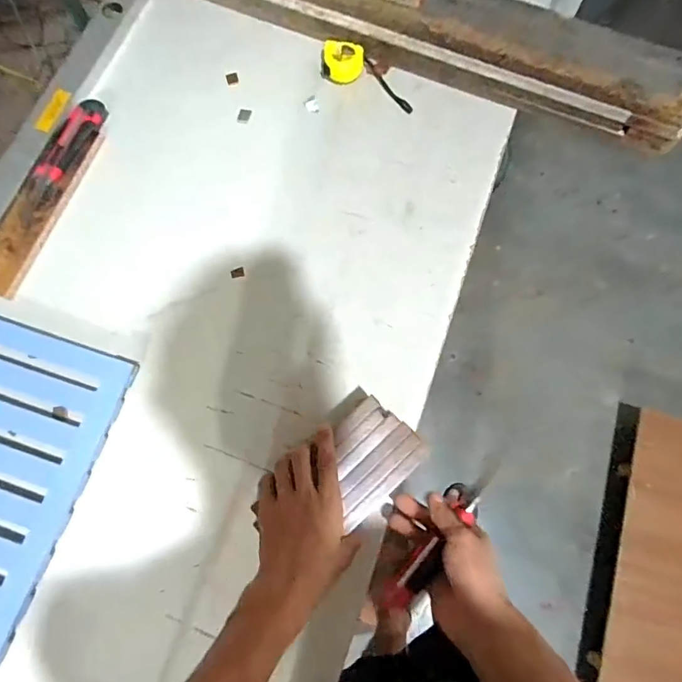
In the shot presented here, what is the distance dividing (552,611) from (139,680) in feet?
3.888

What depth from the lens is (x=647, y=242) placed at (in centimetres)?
150.0

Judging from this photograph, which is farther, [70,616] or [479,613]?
[70,616]

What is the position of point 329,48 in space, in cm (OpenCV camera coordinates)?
(-1.8, -45.2, 71.7)

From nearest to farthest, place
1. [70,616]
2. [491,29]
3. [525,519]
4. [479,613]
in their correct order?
[479,613] < [70,616] < [491,29] < [525,519]

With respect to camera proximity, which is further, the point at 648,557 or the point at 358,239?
the point at 648,557

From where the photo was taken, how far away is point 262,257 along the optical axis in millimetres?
660

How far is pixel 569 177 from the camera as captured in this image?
1.528 m

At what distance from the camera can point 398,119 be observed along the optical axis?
2.338 ft

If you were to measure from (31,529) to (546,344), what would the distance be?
1396mm

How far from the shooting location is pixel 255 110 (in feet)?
2.390

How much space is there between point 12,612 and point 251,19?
880mm

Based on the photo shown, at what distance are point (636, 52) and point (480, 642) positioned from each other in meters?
0.762

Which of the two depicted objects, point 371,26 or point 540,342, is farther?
point 540,342

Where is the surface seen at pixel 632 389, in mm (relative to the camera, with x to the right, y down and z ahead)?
(889, 149, 1416)

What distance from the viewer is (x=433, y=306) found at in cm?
63.1

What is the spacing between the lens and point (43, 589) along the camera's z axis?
533mm

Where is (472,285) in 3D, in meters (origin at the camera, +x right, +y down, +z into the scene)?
(0.428, -0.180, 1.515)

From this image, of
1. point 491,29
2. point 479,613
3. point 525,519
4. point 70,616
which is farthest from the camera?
point 525,519

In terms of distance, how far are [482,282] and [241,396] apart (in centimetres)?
110.4

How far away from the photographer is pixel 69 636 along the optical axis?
0.530 meters

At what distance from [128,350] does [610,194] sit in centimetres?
153.4

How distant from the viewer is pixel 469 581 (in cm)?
41.2
